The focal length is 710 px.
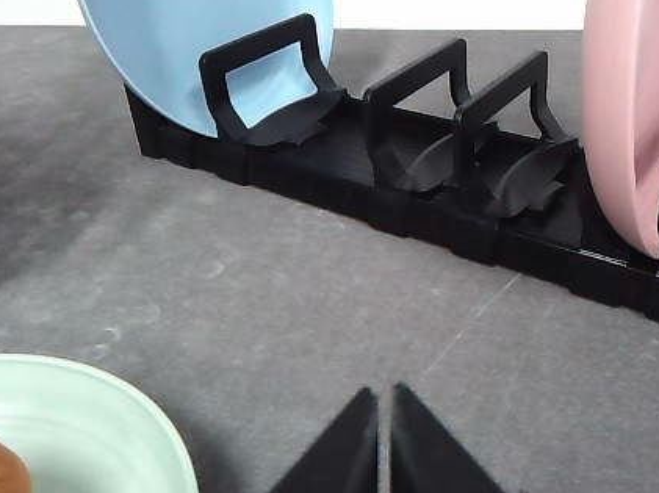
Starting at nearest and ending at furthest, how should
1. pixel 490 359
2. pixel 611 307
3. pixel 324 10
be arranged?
pixel 490 359
pixel 611 307
pixel 324 10

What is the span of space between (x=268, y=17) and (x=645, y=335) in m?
0.344

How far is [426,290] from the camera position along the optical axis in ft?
1.144

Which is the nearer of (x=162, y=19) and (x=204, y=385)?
(x=204, y=385)

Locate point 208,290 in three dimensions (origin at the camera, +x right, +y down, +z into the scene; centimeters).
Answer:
(-6.0, 2.2, 36.2)

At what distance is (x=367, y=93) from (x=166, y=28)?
0.165m

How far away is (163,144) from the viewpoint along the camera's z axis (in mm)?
485

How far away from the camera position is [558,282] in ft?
1.124

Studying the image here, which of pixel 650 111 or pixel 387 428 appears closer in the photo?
pixel 387 428

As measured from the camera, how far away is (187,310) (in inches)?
13.78

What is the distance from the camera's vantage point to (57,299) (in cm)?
36.7

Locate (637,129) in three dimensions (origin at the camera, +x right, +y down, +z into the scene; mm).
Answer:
(148, -57, 332)

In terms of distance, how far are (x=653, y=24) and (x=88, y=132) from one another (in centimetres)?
39.6

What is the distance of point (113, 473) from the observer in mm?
261

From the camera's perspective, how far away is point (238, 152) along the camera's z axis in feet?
1.467

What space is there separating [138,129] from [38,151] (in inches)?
3.17

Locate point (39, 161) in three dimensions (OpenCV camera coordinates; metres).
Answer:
(-0.197, -0.058, 0.502)

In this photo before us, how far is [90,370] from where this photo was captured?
28.0 cm

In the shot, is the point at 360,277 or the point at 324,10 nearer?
the point at 360,277

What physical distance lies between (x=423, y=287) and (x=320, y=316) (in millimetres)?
55

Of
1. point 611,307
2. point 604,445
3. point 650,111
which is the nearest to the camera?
point 604,445

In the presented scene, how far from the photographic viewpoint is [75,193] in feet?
1.507

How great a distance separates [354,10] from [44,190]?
1.245ft
